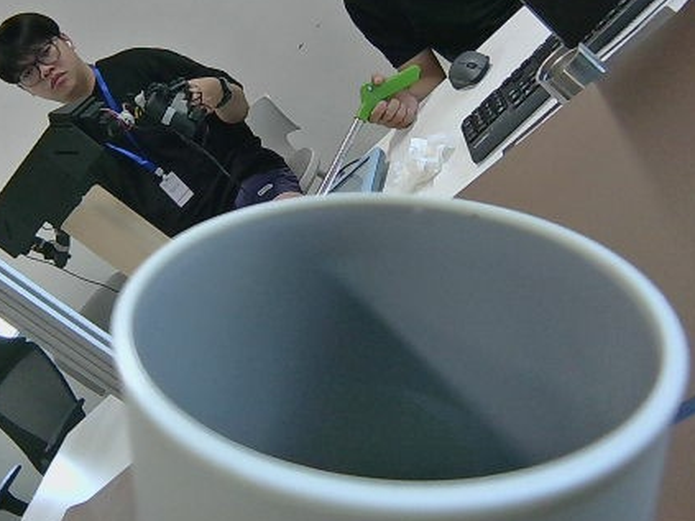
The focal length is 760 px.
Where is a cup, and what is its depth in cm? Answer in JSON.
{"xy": [385, 388], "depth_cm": 15.9}
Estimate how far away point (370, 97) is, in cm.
142.7
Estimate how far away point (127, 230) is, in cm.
171.6
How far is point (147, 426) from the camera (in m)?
0.101
